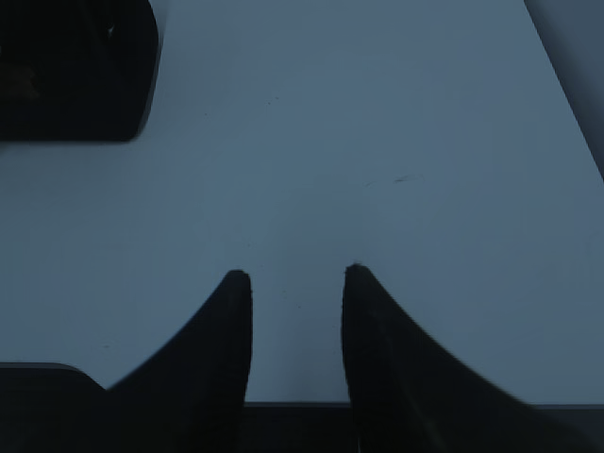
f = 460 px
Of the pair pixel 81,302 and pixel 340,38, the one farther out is pixel 340,38.
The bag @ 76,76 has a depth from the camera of 37.1 centimetres.
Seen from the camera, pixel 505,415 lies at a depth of 6.2 centimetres.
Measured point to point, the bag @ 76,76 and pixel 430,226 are 30.9 centimetres apart.
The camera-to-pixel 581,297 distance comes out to 35.1 centimetres.
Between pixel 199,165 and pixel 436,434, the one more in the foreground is pixel 436,434.
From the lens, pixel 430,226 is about 38.2 centimetres away.
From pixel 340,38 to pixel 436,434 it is 49.6 centimetres.
